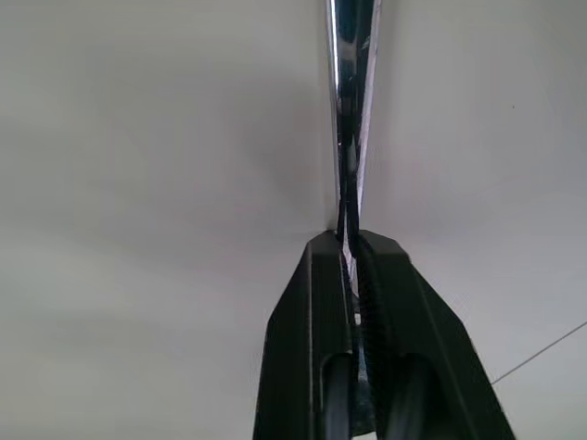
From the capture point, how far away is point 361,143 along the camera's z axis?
0.088m

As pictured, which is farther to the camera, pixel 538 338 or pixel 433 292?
pixel 538 338

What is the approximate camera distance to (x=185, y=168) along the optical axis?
0.088 m

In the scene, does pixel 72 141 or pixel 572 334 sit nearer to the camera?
pixel 72 141

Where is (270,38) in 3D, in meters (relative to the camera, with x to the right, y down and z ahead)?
(-0.005, -0.038, 0.075)

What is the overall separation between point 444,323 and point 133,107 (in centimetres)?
7.7

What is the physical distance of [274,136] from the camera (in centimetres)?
8.7

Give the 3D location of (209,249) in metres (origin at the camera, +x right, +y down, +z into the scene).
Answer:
(-0.024, 0.008, 0.102)

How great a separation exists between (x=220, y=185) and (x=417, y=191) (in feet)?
0.178

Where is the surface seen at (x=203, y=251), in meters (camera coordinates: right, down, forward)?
(-0.025, 0.009, 0.102)

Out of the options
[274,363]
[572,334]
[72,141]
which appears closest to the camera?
[274,363]

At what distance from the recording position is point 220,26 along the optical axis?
7.3 centimetres

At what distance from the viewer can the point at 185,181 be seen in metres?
0.090

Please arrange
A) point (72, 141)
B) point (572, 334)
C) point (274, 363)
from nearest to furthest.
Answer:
point (274, 363) → point (72, 141) → point (572, 334)

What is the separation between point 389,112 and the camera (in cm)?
8.7

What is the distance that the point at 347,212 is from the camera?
9.6cm

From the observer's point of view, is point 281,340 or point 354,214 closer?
point 281,340

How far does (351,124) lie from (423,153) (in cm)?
2.4

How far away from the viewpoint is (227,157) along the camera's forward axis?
0.290ft

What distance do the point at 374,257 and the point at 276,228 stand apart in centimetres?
3.4

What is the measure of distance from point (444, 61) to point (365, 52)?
0.022 metres

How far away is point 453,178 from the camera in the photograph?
103mm

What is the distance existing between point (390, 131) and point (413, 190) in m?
0.021
